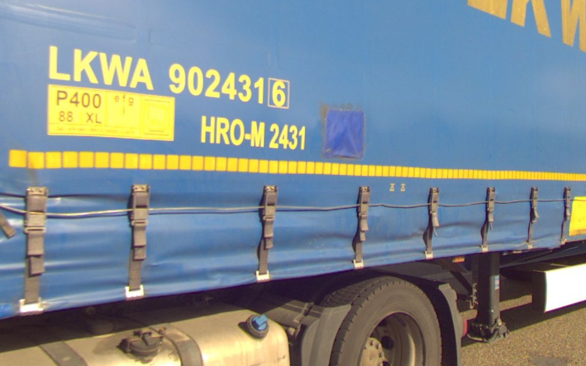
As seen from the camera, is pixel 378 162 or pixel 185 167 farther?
pixel 378 162

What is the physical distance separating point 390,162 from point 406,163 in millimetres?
163

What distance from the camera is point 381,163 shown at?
9.27ft

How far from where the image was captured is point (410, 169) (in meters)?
3.49

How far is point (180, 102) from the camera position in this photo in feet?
7.67

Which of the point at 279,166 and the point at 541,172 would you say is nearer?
the point at 279,166

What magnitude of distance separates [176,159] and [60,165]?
21.0 inches

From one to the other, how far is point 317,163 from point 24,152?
1.24 m

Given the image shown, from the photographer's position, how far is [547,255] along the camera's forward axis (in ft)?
17.6

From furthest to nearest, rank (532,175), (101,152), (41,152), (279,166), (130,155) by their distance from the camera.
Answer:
1. (532,175)
2. (279,166)
3. (130,155)
4. (101,152)
5. (41,152)

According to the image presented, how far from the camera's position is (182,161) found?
97.9 inches

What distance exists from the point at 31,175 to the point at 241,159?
80 centimetres

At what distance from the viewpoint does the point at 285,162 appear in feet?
8.19

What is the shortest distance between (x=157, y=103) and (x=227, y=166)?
39 cm

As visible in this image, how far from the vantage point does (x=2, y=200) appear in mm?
1779

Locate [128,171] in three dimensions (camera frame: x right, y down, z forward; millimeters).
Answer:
(-620, -44, 2181)

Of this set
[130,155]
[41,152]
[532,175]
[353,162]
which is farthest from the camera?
[532,175]

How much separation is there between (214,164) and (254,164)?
203 millimetres

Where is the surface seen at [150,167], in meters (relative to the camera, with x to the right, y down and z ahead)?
(-0.52, -0.06, 2.12)

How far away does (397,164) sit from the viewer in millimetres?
2985

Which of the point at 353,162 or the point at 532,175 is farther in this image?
the point at 532,175

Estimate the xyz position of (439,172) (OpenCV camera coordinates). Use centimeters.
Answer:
(81, -6, 324)

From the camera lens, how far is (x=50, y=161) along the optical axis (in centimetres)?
187
